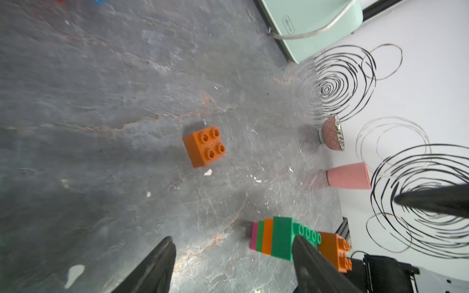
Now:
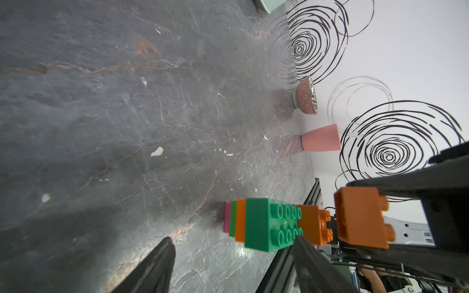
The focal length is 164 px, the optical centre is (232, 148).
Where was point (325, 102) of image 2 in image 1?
[352, 140]
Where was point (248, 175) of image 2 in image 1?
[273, 201]
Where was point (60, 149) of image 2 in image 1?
[158, 164]
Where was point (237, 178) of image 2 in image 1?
[263, 203]
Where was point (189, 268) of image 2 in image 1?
[222, 271]
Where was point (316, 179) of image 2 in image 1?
[344, 219]
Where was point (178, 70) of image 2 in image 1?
[226, 113]
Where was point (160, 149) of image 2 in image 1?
[210, 170]
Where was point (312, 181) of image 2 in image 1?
[339, 220]
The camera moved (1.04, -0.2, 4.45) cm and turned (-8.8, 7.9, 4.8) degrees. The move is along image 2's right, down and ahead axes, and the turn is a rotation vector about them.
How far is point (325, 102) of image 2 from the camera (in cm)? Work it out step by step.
Match in image 1: (352, 140)
Lens distortion: small
With the camera's turn undone = (352, 140) rotated by (8.8, -7.9, -4.8) degrees = (321, 108)
Shift in y = 108 - 102 = 6 px, too small to triangulate
Estimated depth: about 65.1 cm
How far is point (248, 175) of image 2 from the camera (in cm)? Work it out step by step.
Match in image 1: (273, 201)
Lens distortion: small
With the camera's turn undone = (273, 201) rotated by (8.8, -7.9, -4.8) degrees = (252, 171)
Shift in x = 252 - 248 = 4 px, too small to triangulate
Estimated depth: about 24.3 cm
